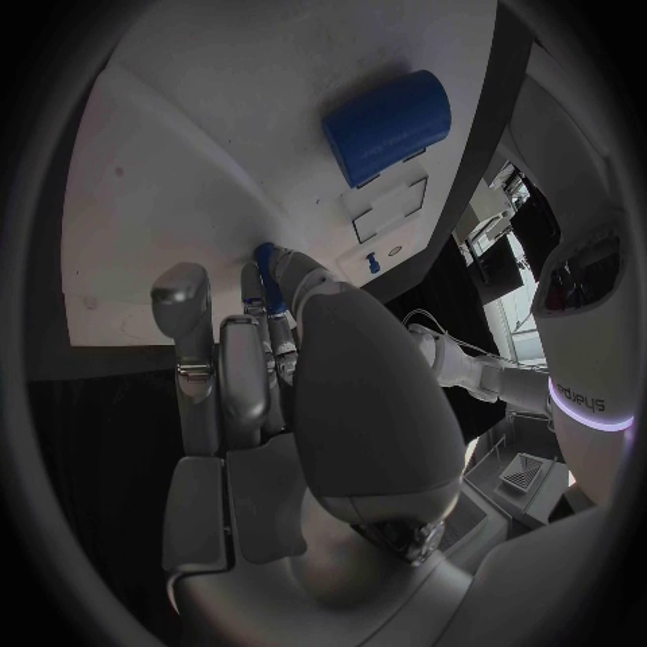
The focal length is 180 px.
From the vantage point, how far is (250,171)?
0.079 meters

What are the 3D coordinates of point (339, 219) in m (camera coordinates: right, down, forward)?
(0.017, -0.072, 0.147)

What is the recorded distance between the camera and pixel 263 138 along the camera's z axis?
68mm

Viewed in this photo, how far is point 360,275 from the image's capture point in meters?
0.283

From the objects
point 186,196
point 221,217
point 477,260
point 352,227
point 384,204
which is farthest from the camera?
point 477,260

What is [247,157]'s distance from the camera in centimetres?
7.2

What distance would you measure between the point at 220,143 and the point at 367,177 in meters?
0.071

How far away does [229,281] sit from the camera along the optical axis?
13.3cm

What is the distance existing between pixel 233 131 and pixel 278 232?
0.061 m

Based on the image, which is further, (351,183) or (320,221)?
(320,221)

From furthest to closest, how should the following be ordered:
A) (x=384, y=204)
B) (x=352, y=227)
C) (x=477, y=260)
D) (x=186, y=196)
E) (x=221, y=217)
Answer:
(x=477, y=260), (x=352, y=227), (x=384, y=204), (x=221, y=217), (x=186, y=196)

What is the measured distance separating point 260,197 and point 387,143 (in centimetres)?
6.7

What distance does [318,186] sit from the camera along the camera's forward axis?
109 millimetres

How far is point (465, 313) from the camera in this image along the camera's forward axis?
3.904 feet

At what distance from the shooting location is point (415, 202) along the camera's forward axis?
131 mm

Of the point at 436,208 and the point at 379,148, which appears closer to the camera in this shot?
the point at 379,148

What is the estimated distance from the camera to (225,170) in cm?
6.4

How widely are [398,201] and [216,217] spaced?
0.129 meters

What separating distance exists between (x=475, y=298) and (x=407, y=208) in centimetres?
157.8

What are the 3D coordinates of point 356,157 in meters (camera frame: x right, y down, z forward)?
(0.016, -0.058, 0.066)

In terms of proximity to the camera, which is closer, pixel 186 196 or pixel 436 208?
pixel 186 196

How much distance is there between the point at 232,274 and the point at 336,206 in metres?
0.091

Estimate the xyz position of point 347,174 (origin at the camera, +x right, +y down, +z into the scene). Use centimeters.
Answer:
(1.3, -5.5, 7.3)
